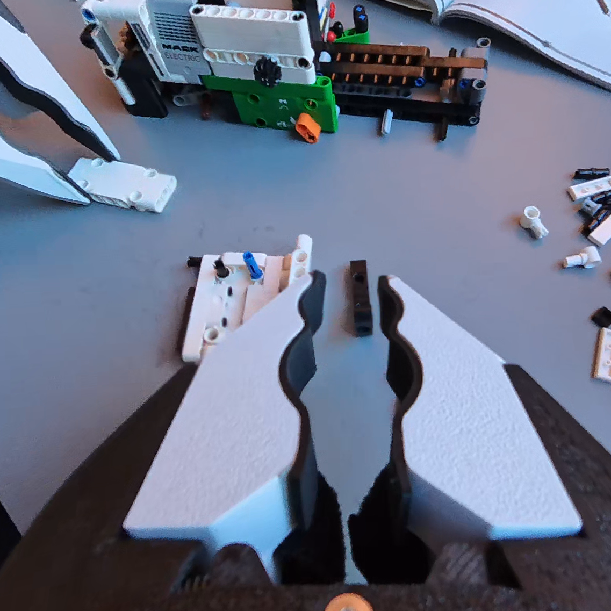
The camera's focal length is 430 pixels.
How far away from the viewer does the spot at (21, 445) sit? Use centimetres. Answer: About 20.3 centimetres.
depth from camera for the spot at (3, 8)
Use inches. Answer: About 9.0 inches.
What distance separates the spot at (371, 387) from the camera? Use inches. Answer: About 7.4 inches.
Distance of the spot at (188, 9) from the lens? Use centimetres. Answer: About 22.1 centimetres.
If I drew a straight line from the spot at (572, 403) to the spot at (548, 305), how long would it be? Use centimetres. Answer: About 4.7 centimetres.
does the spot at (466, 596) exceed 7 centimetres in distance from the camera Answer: No.
